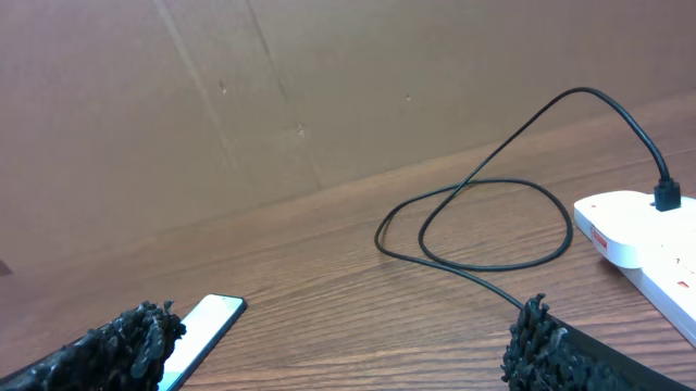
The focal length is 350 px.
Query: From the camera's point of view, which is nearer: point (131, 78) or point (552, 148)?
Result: Point (552, 148).
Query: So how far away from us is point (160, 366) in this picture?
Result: 8.9 cm.
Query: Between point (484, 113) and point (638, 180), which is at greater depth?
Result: Point (484, 113).
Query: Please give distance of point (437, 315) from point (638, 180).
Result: 27.3 cm.
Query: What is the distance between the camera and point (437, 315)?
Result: 31.7 cm.
